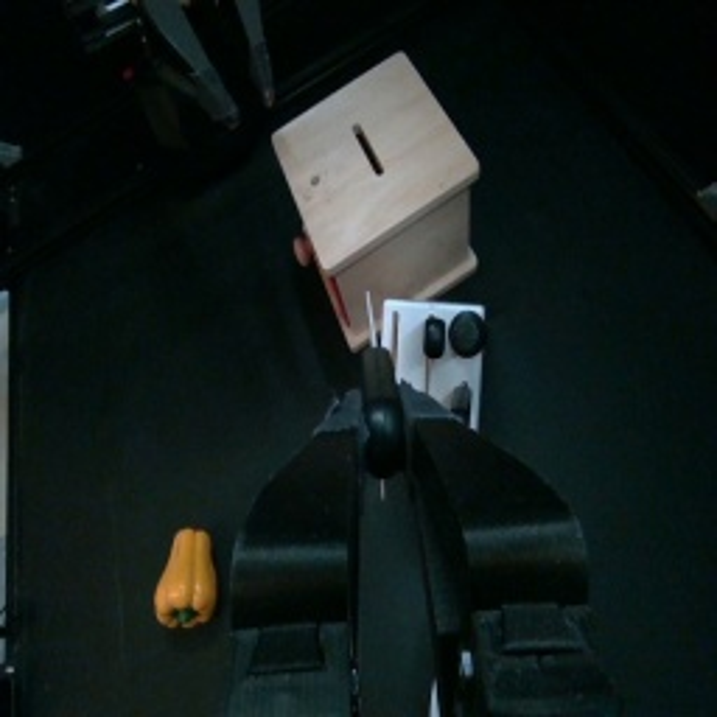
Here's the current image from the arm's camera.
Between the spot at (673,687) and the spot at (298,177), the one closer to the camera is the spot at (673,687).
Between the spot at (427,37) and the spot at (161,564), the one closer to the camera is the spot at (161,564).
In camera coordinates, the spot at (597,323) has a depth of 41.8 cm.
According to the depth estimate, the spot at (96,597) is 42.0 cm from the camera.
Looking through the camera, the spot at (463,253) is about 44.9 cm away.
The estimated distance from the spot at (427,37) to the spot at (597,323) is 41.3 cm.
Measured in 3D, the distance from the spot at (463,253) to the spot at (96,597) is 44.1 cm.
